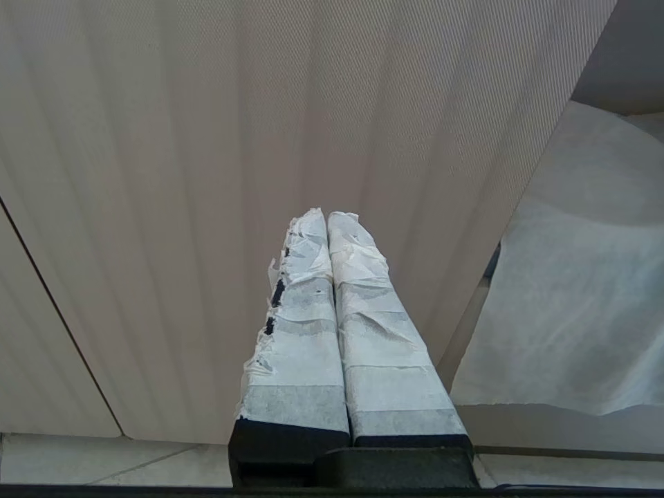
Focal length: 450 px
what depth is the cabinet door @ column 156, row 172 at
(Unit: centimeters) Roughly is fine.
around 32 centimeters
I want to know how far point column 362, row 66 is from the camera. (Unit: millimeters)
around 277 millimeters
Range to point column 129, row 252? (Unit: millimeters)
around 374 millimeters
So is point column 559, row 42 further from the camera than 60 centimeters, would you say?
no
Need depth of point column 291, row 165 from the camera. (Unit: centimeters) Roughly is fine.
around 32 centimeters
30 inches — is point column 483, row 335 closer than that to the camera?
yes
